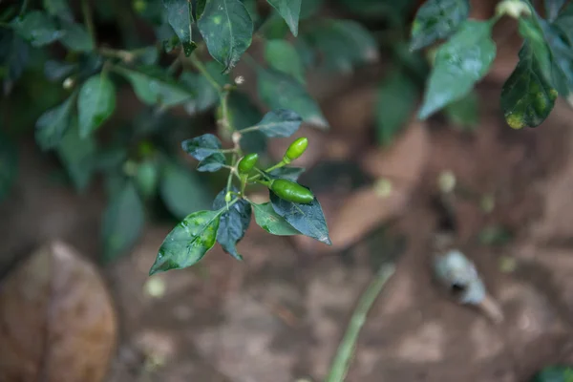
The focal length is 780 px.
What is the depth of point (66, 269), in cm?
49.3
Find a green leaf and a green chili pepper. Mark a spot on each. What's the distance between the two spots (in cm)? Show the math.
Green leaf: pixel (458, 66), depth ≈ 38.9 cm
Green chili pepper: pixel (291, 191), depth ≈ 31.6 cm
Offset across the image ≈ 10.4 cm
Depth offset = 38.9 - 31.6 = 7.3 cm
Distance = √(offset across the image² + depth offset²) = √(10.4² + 7.3²) = 12.7 cm
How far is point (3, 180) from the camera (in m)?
0.516
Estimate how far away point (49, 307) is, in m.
0.480
